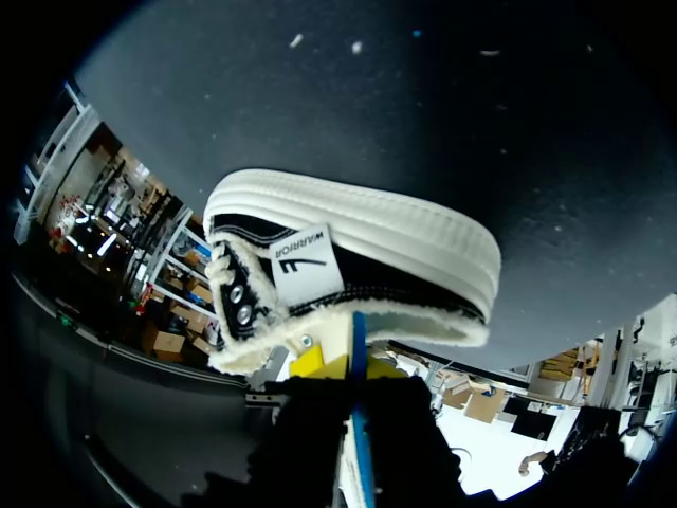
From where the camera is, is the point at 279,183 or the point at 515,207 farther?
the point at 279,183

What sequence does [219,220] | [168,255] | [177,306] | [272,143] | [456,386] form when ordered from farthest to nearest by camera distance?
[177,306]
[168,255]
[456,386]
[219,220]
[272,143]

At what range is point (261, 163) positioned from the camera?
12.8cm

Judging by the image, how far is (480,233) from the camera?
0.301 feet

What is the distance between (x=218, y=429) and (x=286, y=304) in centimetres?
431.4

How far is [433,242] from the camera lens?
0.092 m

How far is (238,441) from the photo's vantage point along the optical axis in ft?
8.735

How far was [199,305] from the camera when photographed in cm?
236.0

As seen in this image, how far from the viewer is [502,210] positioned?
7.7 centimetres

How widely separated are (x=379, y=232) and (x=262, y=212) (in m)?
0.075

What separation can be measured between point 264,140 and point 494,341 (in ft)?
1.074

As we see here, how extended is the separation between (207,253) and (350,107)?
9.498 feet

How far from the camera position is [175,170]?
20.6 centimetres

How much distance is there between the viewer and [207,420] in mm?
2513

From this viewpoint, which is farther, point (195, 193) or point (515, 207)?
point (195, 193)

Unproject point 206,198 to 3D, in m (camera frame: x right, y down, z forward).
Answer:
(-0.208, -0.103, 0.253)

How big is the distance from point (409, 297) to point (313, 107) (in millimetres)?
90

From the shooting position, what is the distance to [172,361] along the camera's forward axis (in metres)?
2.399

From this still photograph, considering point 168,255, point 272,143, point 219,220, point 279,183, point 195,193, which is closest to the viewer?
point 272,143

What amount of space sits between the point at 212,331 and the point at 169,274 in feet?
3.438

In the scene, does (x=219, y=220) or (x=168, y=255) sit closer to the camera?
(x=219, y=220)

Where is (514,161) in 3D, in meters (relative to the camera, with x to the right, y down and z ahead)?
(0.056, -0.038, 0.055)

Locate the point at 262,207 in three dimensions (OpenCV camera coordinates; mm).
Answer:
(-56, -39, 126)
